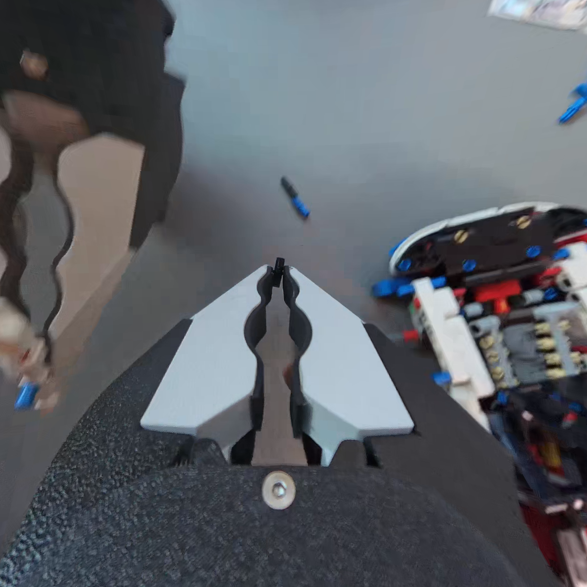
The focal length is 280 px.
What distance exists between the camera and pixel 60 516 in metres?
0.047

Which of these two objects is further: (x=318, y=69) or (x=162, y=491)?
(x=318, y=69)

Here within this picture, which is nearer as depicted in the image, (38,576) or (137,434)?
(38,576)

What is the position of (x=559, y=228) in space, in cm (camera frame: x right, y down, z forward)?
(13.7, -3.4, 15.3)

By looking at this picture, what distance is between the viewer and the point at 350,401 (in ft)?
0.229

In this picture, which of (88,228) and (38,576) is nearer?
(38,576)

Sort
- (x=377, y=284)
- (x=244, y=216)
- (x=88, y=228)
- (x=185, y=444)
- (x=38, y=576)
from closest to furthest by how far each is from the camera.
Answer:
1. (x=38, y=576)
2. (x=185, y=444)
3. (x=88, y=228)
4. (x=377, y=284)
5. (x=244, y=216)

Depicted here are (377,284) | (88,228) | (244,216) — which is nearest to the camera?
(88,228)

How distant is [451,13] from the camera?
0.667 ft

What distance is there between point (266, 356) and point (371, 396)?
0.400ft

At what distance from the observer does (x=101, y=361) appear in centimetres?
18.8

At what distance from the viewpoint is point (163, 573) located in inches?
1.56

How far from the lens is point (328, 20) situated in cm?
20.6

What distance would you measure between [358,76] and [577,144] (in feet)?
0.490

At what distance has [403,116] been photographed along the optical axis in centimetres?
19.8

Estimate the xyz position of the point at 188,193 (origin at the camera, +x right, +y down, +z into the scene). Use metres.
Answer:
(-0.076, -0.072, 0.198)

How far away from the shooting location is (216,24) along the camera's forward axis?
20.9cm

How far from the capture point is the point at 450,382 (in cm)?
14.3

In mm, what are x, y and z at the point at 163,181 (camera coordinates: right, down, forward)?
(-53, -45, 111)

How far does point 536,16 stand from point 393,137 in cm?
12.7

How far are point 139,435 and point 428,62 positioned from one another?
0.886ft

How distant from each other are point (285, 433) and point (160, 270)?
0.139 m

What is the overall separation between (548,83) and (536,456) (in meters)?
0.231
